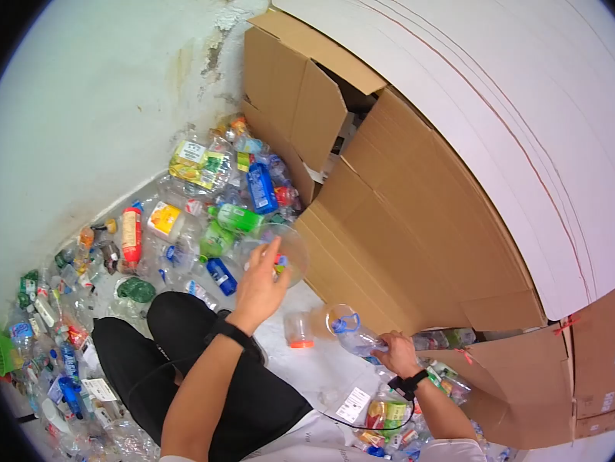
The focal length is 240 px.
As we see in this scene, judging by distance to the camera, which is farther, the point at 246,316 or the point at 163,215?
the point at 163,215

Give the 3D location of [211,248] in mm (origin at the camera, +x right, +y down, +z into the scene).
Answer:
(-346, 63, 801)

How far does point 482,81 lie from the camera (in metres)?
0.28

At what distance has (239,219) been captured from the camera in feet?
2.55

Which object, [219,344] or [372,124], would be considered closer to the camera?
[219,344]

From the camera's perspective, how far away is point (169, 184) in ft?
2.64

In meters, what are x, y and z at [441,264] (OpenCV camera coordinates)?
(0.358, 0.089, 0.553)

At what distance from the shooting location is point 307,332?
2.746ft

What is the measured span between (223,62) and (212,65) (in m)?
0.04

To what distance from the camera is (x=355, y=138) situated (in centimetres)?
55.5

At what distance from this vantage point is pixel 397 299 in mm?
787

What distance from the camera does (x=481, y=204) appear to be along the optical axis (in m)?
0.38

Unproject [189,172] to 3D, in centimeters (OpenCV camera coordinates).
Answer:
(-42.0, -20.7, 74.2)

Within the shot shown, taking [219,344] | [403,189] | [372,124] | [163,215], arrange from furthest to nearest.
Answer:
[163,215] → [403,189] → [372,124] → [219,344]

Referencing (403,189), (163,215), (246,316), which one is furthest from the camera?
(163,215)

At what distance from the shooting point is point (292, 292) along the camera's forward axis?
91.9 centimetres

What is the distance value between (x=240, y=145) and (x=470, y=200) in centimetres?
74.2

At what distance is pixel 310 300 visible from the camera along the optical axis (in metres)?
0.92

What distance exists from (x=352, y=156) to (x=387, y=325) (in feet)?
2.37

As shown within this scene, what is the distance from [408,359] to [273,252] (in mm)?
376

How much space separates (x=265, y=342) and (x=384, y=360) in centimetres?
49.2

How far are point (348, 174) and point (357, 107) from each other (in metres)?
0.23

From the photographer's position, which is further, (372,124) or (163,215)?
(163,215)
